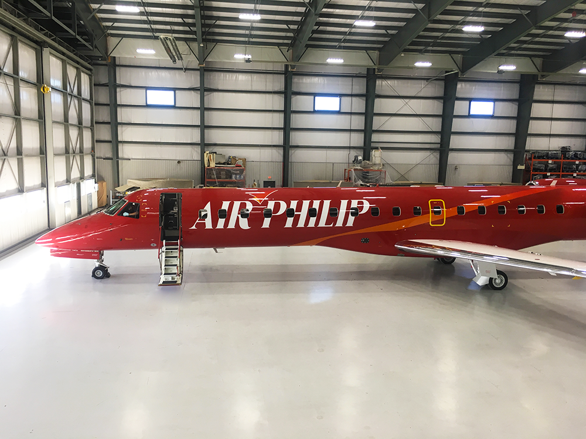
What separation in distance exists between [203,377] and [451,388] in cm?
421

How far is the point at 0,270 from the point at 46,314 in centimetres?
462

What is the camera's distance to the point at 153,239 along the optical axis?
37.7 feet

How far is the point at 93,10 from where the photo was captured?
19453 mm

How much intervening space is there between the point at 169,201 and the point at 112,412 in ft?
21.9

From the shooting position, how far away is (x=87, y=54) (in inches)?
898

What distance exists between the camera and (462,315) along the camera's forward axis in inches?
373

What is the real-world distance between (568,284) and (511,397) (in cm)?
744

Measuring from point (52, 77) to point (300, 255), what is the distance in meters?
14.2

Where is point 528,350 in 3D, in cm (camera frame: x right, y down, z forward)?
(472, 264, 784)

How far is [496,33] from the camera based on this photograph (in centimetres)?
2188

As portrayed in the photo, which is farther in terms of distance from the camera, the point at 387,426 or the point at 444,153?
the point at 444,153

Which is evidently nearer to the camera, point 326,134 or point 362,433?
point 362,433

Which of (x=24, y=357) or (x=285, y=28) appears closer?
(x=24, y=357)

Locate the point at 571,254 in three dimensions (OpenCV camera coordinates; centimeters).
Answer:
(1110, 141, 1555)

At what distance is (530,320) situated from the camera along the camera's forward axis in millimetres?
9281

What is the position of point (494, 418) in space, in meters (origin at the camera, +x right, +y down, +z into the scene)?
(3.01, 2.98, 5.83)

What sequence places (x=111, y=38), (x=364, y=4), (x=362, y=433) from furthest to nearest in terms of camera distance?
(x=111, y=38) > (x=364, y=4) > (x=362, y=433)

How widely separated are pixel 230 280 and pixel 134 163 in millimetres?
16159

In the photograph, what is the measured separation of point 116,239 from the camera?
11258 mm

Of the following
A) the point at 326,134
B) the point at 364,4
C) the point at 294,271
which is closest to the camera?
the point at 294,271

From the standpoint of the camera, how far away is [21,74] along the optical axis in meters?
15.4

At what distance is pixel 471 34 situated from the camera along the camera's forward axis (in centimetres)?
2234
